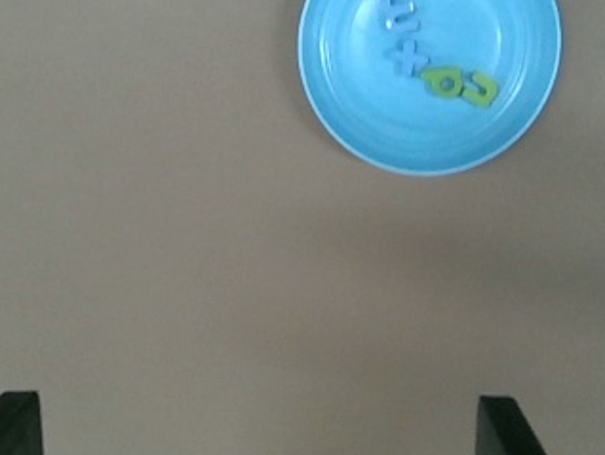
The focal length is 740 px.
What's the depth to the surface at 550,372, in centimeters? 65 cm
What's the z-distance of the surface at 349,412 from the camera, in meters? 0.67 m
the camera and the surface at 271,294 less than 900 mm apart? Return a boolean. true
